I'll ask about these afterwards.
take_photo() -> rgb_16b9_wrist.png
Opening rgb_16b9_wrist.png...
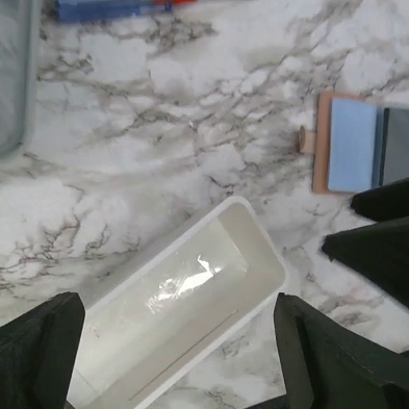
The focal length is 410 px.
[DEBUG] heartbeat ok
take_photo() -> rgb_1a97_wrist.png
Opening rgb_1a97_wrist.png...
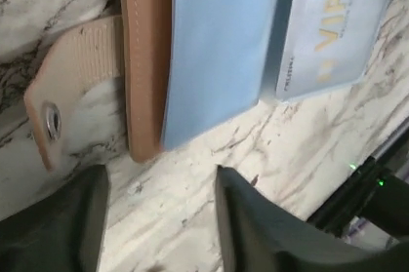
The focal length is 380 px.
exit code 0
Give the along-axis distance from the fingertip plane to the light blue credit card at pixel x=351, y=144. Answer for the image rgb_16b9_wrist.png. Around 27.9cm to go.
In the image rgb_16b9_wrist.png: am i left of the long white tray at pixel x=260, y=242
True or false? True
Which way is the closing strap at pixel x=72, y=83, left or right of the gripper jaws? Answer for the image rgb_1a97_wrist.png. Left!
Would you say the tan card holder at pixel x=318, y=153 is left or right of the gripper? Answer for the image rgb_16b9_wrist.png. The answer is right.
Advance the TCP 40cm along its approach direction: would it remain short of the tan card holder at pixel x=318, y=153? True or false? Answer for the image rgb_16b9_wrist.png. False
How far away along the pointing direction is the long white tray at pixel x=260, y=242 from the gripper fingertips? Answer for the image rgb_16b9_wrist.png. Approx. 16.2cm.
